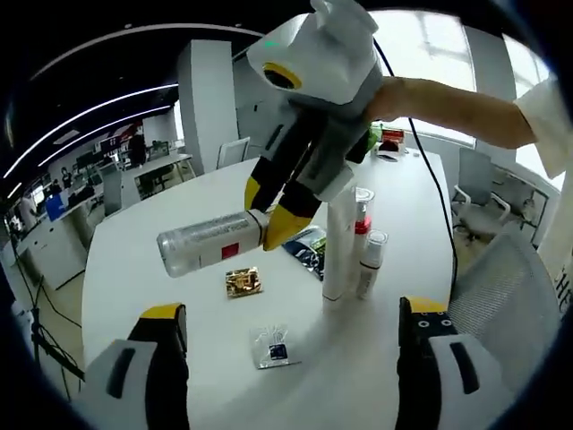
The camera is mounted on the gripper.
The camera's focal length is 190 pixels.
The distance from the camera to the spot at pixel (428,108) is 0.113 metres.
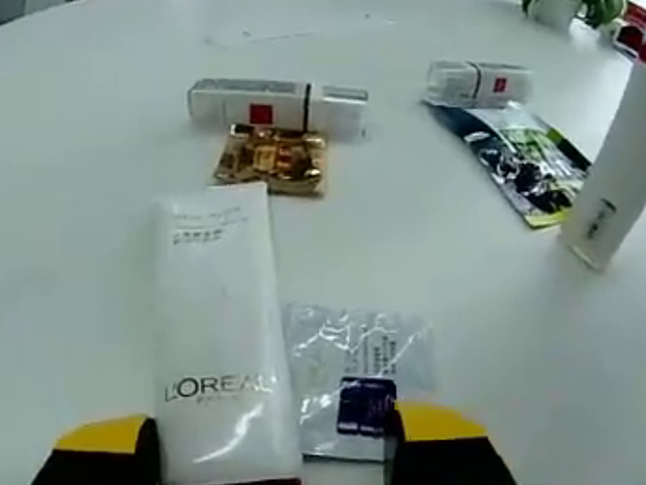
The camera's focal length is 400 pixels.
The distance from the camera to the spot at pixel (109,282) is 0.164 metres.
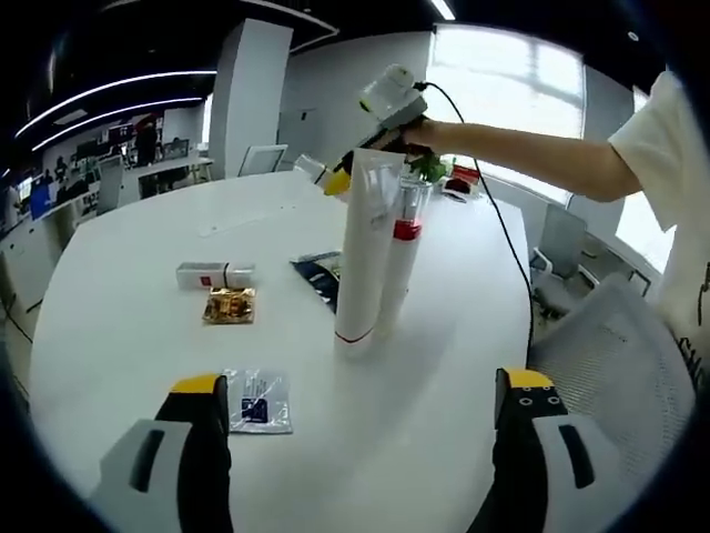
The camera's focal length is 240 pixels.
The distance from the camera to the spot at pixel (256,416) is 0.149 metres.
